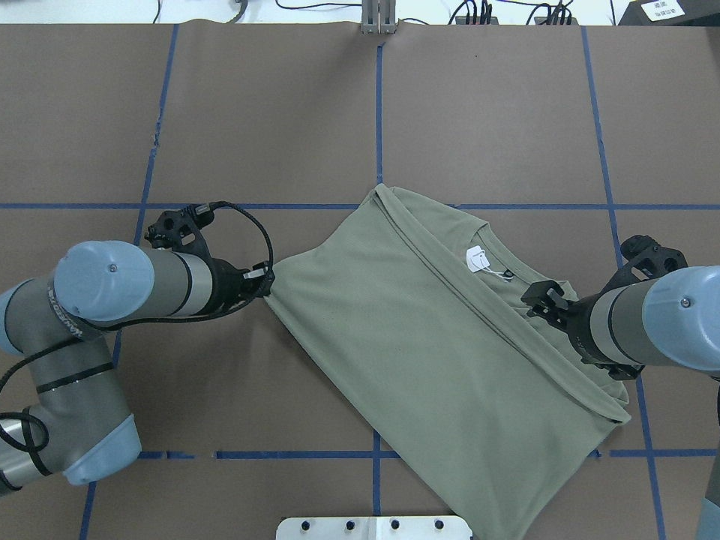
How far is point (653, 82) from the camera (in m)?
0.994
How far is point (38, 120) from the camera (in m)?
0.947
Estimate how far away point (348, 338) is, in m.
0.800
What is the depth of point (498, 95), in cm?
98.3
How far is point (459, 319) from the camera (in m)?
0.823
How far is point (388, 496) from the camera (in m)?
0.736
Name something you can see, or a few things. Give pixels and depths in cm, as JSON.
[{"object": "aluminium frame post", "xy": [378, 16], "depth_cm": 99.1}, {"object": "black labelled box", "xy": [654, 13], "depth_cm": 109.9}]
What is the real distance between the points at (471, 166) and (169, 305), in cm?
57.7
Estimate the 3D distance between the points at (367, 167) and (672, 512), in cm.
70.6
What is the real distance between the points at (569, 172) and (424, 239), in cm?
29.7
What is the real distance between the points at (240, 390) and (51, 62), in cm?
73.8
